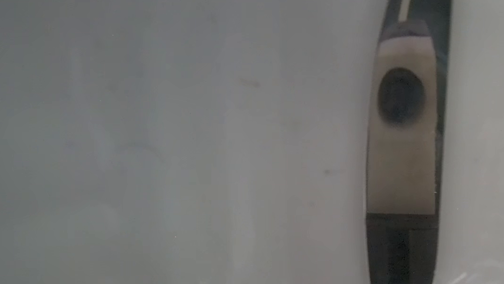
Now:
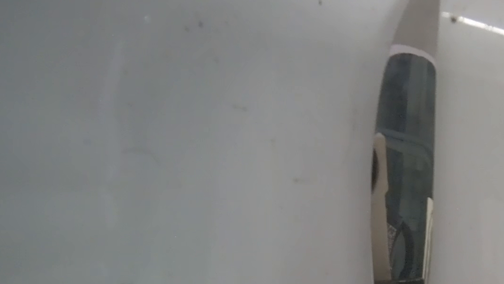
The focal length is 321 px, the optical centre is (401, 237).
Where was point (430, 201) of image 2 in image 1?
moved
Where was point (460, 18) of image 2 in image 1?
out of view
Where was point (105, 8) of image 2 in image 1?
out of view
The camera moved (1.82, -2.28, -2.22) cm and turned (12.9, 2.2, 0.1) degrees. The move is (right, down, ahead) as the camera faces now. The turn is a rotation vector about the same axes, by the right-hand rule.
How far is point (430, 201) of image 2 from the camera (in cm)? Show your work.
Same point in image 1: it moved, so can't triangulate
Depth by eye ≈ 7.8 cm
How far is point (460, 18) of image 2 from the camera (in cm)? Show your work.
Same point in image 1: out of view, so can't triangulate
Depth by eye ≈ 8.1 cm
